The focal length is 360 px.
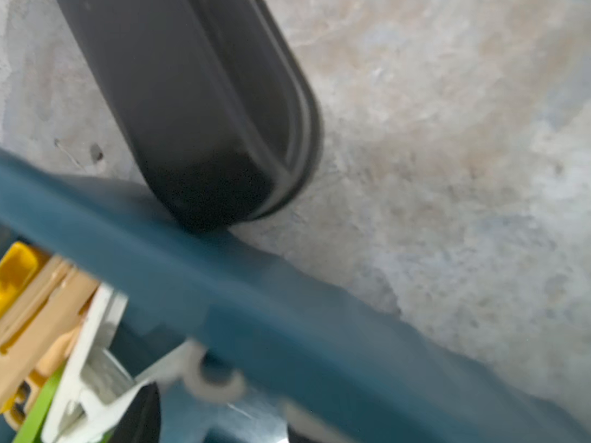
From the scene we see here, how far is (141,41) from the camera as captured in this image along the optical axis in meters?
0.056

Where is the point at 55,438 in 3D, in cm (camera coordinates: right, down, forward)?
(-7.0, 5.9, 9.7)

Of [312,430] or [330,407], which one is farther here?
[312,430]

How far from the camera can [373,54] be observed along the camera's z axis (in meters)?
0.092

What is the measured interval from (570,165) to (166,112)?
88 millimetres

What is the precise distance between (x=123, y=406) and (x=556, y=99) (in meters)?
0.127

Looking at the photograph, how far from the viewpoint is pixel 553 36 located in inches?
3.50

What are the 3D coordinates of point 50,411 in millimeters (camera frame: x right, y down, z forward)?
(-71, 52, 97)

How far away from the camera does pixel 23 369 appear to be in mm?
84

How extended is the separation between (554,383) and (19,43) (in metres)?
0.172

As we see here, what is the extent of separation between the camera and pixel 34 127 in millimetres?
105

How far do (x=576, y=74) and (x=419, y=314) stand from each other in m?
0.060

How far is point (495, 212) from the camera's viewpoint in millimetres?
95

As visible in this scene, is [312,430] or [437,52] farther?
[437,52]

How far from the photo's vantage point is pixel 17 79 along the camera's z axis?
10.3cm

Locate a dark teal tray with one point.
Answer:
(239, 302)

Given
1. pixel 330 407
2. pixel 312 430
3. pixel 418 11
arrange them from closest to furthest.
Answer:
pixel 330 407
pixel 312 430
pixel 418 11

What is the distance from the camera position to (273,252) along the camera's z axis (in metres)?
0.101
